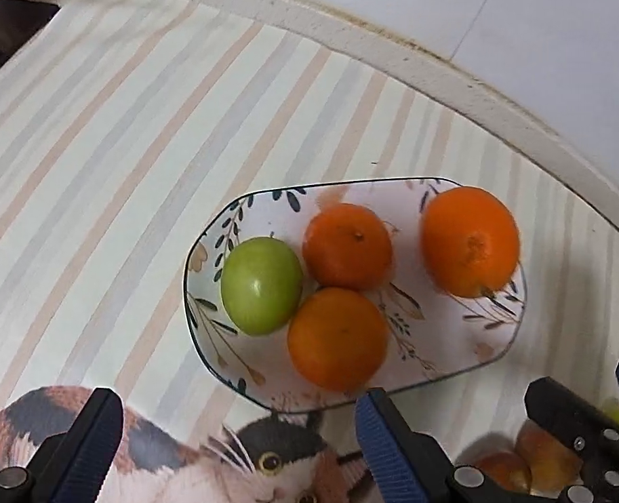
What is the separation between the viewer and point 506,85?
38.2 cm

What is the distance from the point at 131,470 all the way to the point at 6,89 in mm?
381

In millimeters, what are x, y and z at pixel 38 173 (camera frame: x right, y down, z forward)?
(-227, -72, 296)

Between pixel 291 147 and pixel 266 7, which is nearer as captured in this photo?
pixel 291 147

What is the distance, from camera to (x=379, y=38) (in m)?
0.386

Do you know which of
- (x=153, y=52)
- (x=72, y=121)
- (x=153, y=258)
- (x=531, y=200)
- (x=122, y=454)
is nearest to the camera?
(x=122, y=454)

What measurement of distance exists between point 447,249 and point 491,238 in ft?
0.109

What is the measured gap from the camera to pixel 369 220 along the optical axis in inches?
11.06

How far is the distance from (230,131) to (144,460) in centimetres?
27.3

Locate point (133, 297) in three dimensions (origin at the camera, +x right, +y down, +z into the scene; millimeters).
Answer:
(-126, 33, 279)

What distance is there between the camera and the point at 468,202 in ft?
0.927

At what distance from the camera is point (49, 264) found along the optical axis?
27.2cm

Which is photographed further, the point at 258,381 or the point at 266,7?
the point at 266,7

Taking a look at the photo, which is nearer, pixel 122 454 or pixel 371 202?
pixel 122 454

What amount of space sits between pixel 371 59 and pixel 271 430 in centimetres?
37.2

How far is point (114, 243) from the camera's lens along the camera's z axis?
0.952ft

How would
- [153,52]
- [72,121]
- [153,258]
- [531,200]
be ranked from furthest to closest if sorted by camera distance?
[531,200] → [153,52] → [72,121] → [153,258]

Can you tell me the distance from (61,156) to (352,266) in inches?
10.17

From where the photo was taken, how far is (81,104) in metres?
0.329

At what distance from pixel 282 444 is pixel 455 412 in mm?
142

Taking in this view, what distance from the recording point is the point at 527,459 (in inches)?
10.71

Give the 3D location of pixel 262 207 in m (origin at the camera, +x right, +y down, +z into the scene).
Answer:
(-0.034, -0.032, 0.302)

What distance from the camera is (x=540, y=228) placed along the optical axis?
1.297 feet
